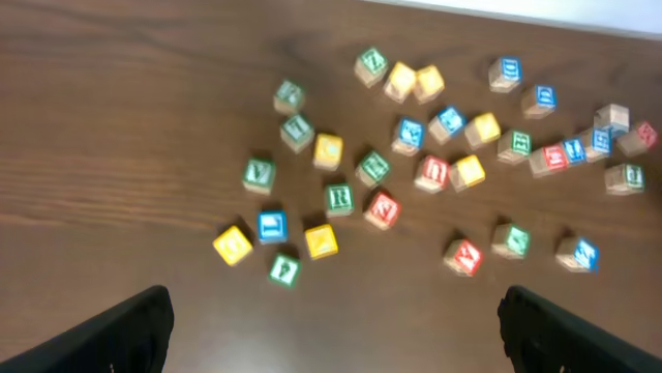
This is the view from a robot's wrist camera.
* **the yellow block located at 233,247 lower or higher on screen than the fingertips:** higher
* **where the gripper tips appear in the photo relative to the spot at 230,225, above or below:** below
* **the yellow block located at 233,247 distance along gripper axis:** 22.4 cm
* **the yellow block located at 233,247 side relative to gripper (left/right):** left
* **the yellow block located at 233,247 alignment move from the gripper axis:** 10.7 cm to the left and 14.4 cm down
